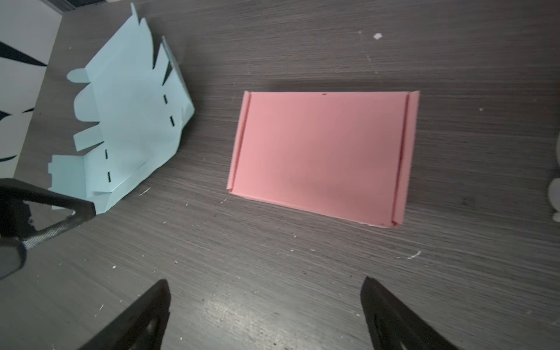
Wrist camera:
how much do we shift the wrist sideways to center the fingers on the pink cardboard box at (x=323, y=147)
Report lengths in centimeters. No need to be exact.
Right by 5 cm
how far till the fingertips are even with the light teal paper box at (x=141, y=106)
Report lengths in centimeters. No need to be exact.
Approx. 30 cm
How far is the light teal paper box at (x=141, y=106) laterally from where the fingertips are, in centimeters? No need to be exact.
Left by 23 cm
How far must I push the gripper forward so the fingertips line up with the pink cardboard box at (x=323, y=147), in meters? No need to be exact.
Approx. 0.10 m
